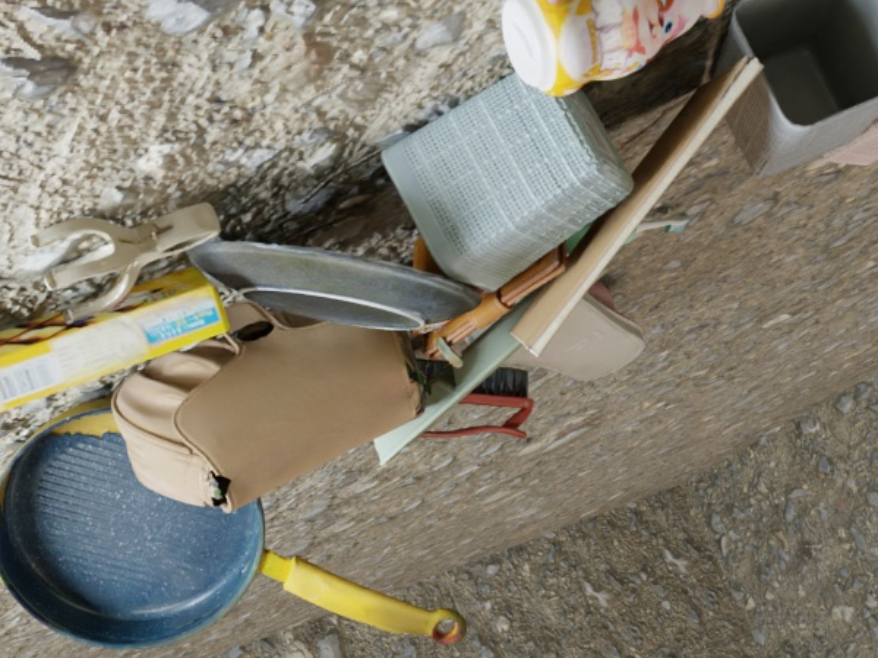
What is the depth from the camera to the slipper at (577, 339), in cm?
122.4
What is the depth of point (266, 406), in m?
0.858
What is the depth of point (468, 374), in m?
1.015
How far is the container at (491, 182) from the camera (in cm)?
79.0
